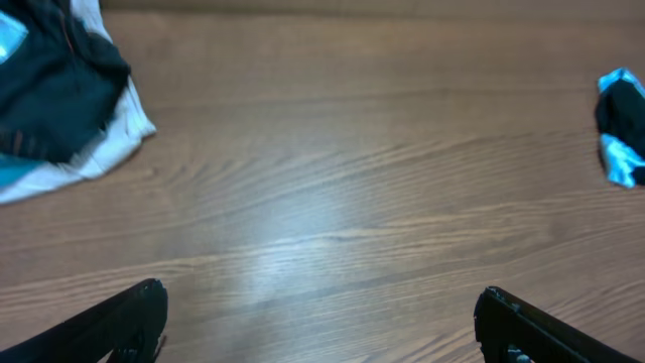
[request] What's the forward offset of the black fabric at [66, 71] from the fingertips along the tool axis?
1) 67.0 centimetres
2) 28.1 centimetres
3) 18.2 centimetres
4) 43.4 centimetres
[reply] 2
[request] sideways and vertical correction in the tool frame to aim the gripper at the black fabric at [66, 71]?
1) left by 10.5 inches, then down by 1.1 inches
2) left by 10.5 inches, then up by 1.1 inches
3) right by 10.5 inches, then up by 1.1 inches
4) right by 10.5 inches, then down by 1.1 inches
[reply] 2
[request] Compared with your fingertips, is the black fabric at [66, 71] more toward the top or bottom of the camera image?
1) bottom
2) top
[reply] 2
